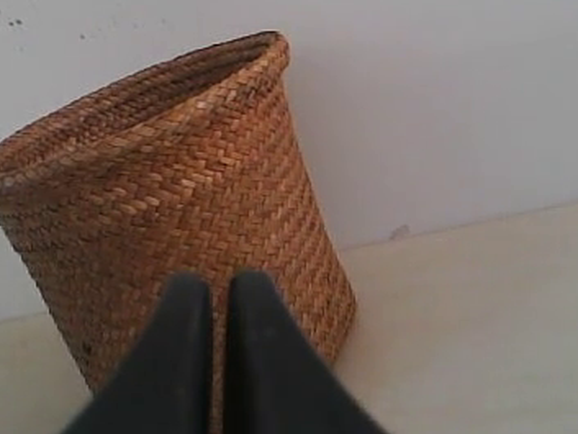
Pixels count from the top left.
Looking through the camera, the basket located at (176, 200) is about 50 centimeters away.
The distance between the lens and the surface at (406, 298) is 68 centimeters.
The picture puts the surface at (554, 212) at a depth of 72 centimeters.
The basket located at (176, 200) lies at a distance from the surface at (554, 212) of about 37 centimeters.
From where the picture was taken, the surface at (10, 228) is about 54 centimeters away.
Ranking the surface at (257, 370) and the surface at (526, 154) by depth, the farther comes out as the surface at (526, 154).
